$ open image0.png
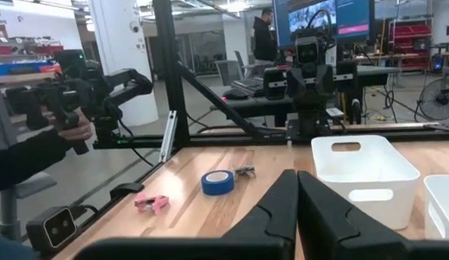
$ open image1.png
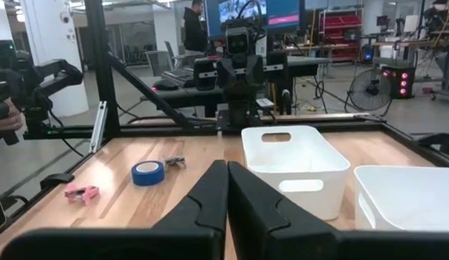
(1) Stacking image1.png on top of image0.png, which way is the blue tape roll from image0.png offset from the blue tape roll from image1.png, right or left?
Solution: Right
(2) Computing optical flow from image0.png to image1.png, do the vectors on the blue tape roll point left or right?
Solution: Left
